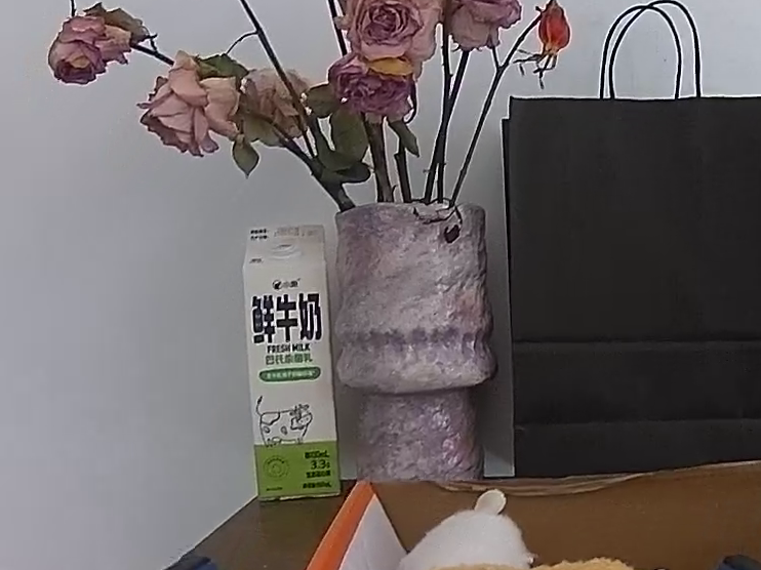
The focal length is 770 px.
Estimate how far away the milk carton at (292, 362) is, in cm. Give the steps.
Actual size ≈ 7.0 cm
Edges: (248, 365), (331, 360)
Size in the image = √((331 - 248)² + (365 - 360)²) = 83 px
Depth = focal length × actual size / size in the image = 770 × 7.0 / 83 = 64.9 cm
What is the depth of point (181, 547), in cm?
75.2
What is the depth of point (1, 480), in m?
0.764
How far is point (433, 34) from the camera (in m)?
0.506
